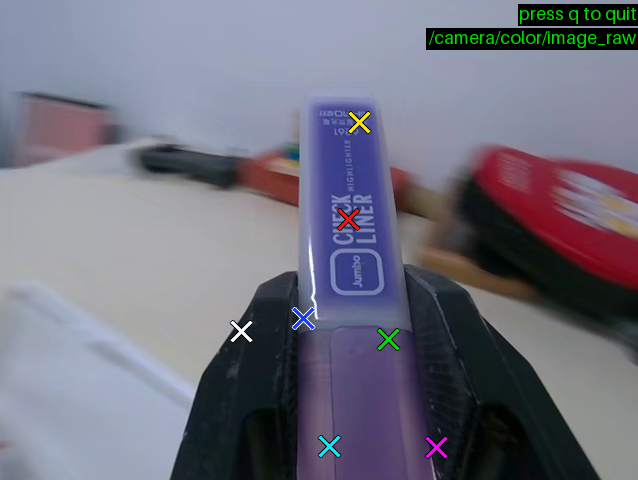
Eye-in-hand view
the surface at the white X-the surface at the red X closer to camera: surface at the white X
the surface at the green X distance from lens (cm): 8.3
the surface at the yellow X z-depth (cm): 11.8
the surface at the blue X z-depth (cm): 8.5
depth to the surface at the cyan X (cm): 7.3
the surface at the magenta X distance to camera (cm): 7.0
